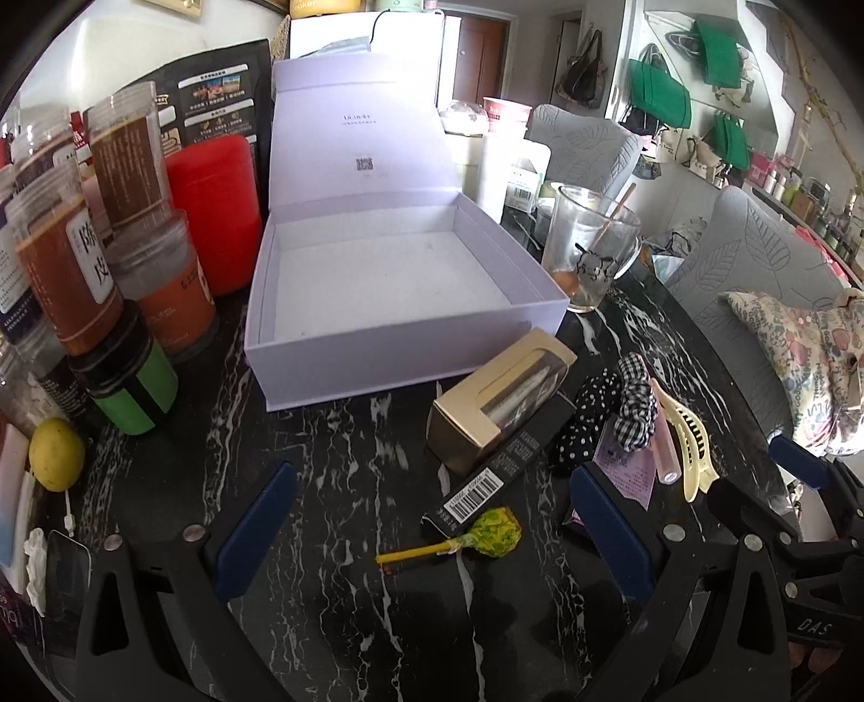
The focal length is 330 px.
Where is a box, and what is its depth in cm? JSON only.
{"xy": [478, 413], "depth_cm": 16.7}
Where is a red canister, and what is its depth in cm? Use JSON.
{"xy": [211, 176], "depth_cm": 19.8}
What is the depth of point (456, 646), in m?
0.123
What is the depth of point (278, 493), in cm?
9.1
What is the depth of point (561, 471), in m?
0.195
